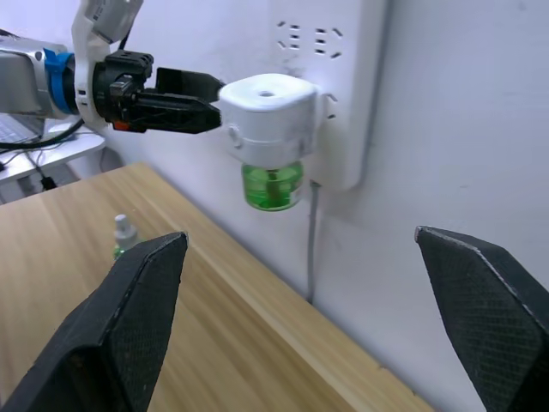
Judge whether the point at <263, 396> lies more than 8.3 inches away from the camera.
Yes

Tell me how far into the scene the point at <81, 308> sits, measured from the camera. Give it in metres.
0.066 metres

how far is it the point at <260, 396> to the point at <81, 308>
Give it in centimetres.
28.2 centimetres

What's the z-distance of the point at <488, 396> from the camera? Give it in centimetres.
7.0 centimetres

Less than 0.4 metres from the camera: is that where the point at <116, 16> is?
Yes

